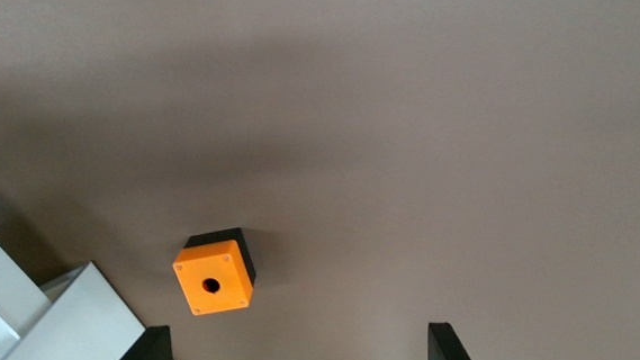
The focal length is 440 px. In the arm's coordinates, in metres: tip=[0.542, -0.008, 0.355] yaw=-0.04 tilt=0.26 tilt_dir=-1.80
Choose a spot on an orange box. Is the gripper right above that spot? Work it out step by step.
Orange box: at (215, 271)
Going straight down, the gripper lands at: (331, 110)
Offset right in the picture ~ -0.135 m
Offset up in the picture ~ -0.179 m
Picture right, in the arm's axes = (cos(yaw), sin(yaw)) = (cos(-0.04), sin(-0.04)) = (0.999, -0.040)
Picture up, in the arm's axes = (-sin(yaw), cos(yaw)) = (0.040, 0.999)
Move = offset right * picture right + offset up * picture up = -0.135 * (0.999, -0.040) + (-0.179) * (0.040, 0.999) = (-0.142, -0.173) m
Target = tip + move = (0.542, -0.008) + (-0.142, -0.173) = (0.400, -0.181) m
Distance to move = sqrt((-0.142)**2 + (-0.173)**2) = 0.224 m
Lined up (within 0.02 m)? 0.224 >= 0.02, so no
